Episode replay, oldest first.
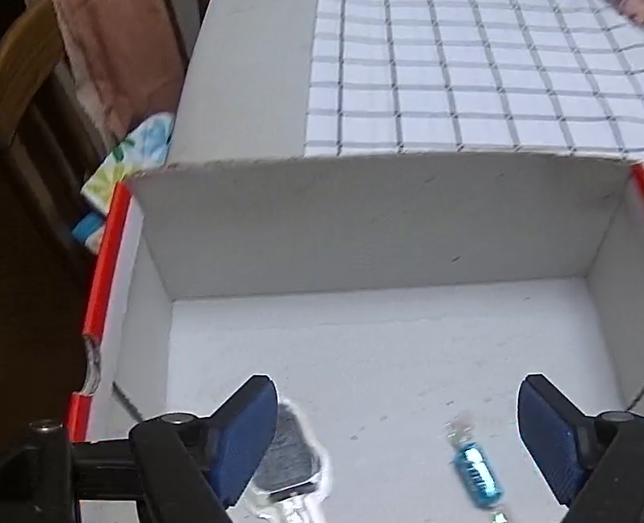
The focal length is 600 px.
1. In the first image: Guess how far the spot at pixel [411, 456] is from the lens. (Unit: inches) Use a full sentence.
The spot at pixel [411, 456] lies at roughly 12 in from the camera.
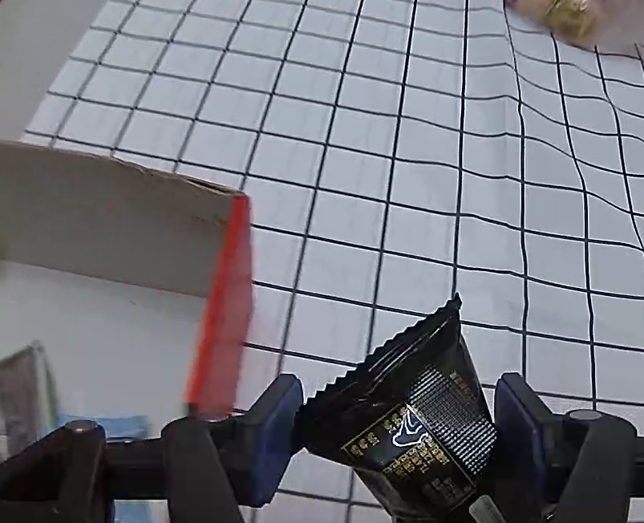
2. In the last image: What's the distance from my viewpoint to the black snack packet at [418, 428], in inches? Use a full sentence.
The black snack packet at [418, 428] lies at roughly 5 in from the camera.
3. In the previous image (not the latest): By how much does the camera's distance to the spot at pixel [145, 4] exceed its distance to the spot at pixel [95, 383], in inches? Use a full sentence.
The difference in camera distance, the spot at pixel [145, 4] minus the spot at pixel [95, 383], is 18 in.
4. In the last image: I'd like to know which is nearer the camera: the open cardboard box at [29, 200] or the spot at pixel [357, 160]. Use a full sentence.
The nearer to the camera, of the open cardboard box at [29, 200] and the spot at pixel [357, 160], is the open cardboard box at [29, 200].
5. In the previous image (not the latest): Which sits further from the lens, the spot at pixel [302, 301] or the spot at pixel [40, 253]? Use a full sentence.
Between the spot at pixel [40, 253] and the spot at pixel [302, 301], the more distant from the lens is the spot at pixel [40, 253].
